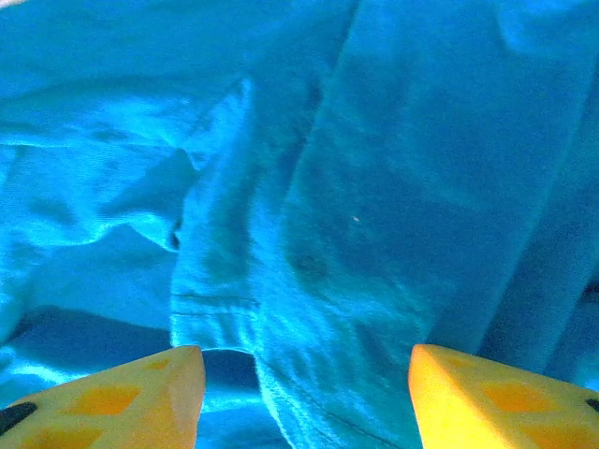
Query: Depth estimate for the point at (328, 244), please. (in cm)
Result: From where the picture was taken, the point at (328, 244) is about 9.8 centimeters away.
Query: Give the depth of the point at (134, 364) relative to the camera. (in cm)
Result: The point at (134, 364) appears at a camera distance of 8.0 centimeters.
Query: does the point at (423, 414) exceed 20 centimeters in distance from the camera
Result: No
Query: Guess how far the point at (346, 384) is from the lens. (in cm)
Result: The point at (346, 384) has a depth from the camera of 9.8 centimeters.
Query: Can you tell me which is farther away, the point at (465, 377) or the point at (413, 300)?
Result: Checking the point at (465, 377) against the point at (413, 300), the farther from the camera turns out to be the point at (413, 300).
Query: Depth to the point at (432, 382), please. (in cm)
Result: The camera sees the point at (432, 382) at a depth of 7.8 centimeters.
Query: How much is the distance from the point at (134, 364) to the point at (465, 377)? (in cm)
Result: Taking depth into account, the point at (134, 364) and the point at (465, 377) are 6.9 centimeters apart.
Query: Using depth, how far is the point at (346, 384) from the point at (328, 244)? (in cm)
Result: From the point at (346, 384) to the point at (328, 244) it is 3.8 centimeters.
